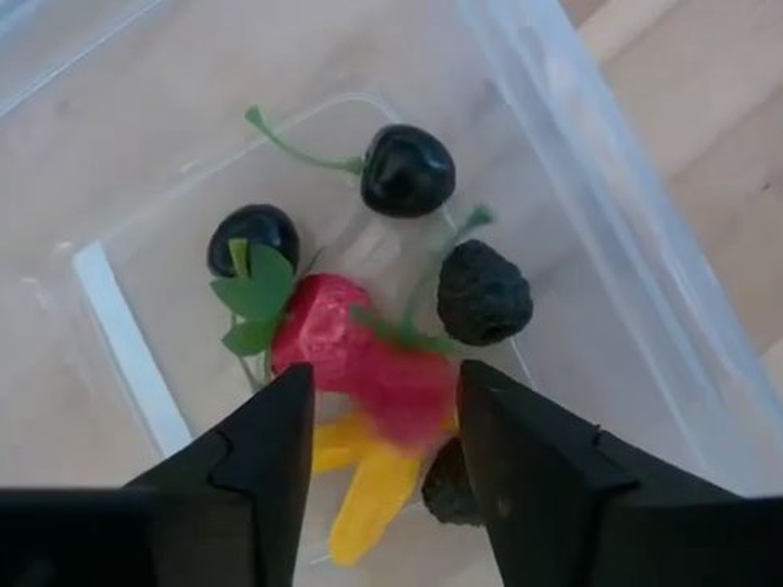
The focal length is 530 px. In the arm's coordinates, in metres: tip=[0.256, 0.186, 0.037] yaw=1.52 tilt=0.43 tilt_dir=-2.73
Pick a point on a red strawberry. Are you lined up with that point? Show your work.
Red strawberry: pixel (320, 339)
Spot straight below the gripper: (389, 375)
Offset right in the picture ≈ -0.017 m
Offset up in the picture ≈ 0.010 m
Picture right, in the arm's axes = (cos(yaw), sin(yaw)) = (cos(1.52), sin(1.52)) = (0.051, 0.999)
Picture up, in the arm's axes = (-sin(yaw), cos(yaw)) = (-0.999, 0.051)
Move = offset right × picture right + offset up × picture up = -0.017 × (0.051, 0.999) + 0.010 × (-0.999, 0.051) = (-0.011, -0.016) m
Target = tip + move = (0.256, 0.186) + (-0.011, -0.016) = (0.245, 0.170) m
Length of the move = √((-0.011)² + (-0.016)²) = 0.019 m
Lined up (within 0.02 m)? 0.019 < 0.02, so yes
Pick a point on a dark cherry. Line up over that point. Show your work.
Dark cherry: pixel (260, 222)
Spot straight below the gripper: (389, 375)
Offset right in the picture ≈ -0.034 m
Offset up in the picture ≈ 0.041 m
Picture right, in the arm's axes = (cos(yaw), sin(yaw)) = (cos(1.52), sin(1.52)) = (0.051, 0.999)
Picture up, in the arm's axes = (-sin(yaw), cos(yaw)) = (-0.999, 0.051)
Move = offset right × picture right + offset up × picture up = -0.034 × (0.051, 0.999) + 0.041 × (-0.999, 0.051) = (-0.043, -0.032) m
Target = tip + move = (0.256, 0.186) + (-0.043, -0.032) = (0.213, 0.154) m
Length of the move = √((-0.043)² + (-0.032)²) = 0.054 m
Already lined up (within 0.02 m)? 0.054 ≥ 0.02, so no
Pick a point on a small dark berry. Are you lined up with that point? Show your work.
Small dark berry: pixel (483, 302)
Spot straight below the gripper: (389, 375)
Offset right in the picture ≈ 0.024 m
Offset up in the picture ≈ 0.019 m
Picture right, in the arm's axes = (cos(yaw), sin(yaw)) = (cos(1.52), sin(1.52)) = (0.051, 0.999)
Picture up, in the arm's axes = (-sin(yaw), cos(yaw)) = (-0.999, 0.051)
Move = offset right × picture right + offset up × picture up = 0.024 × (0.051, 0.999) + 0.019 × (-0.999, 0.051) = (-0.018, 0.025) m
Target = tip + move = (0.256, 0.186) + (-0.018, 0.025) = (0.238, 0.211) m
Length of the move = √((-0.018)² + 0.025²) = 0.031 m
Lined up (within 0.02 m)? 0.031 ≥ 0.02, so no
